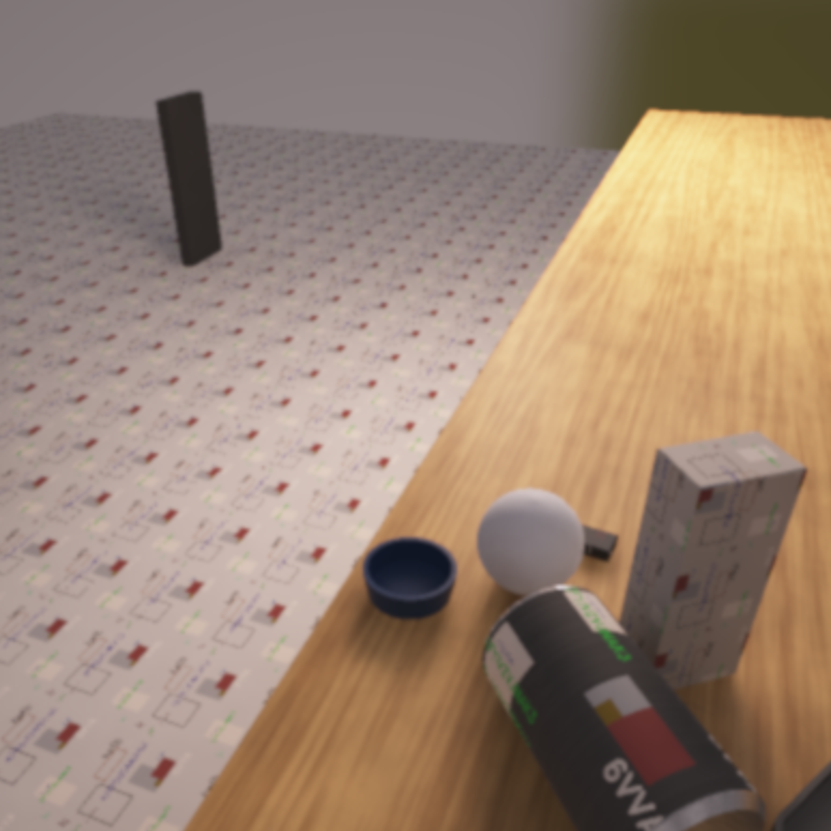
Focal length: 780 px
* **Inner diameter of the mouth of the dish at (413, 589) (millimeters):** 49
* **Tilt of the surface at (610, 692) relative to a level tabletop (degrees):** 11
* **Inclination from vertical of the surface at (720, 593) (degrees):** 0
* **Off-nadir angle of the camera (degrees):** 60
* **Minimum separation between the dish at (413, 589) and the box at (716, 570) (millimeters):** 91
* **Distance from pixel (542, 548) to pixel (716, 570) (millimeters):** 92
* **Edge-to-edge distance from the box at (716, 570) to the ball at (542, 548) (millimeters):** 37
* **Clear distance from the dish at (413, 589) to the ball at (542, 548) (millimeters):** 13
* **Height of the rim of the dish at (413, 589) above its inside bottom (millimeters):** 14
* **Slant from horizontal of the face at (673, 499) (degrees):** 90
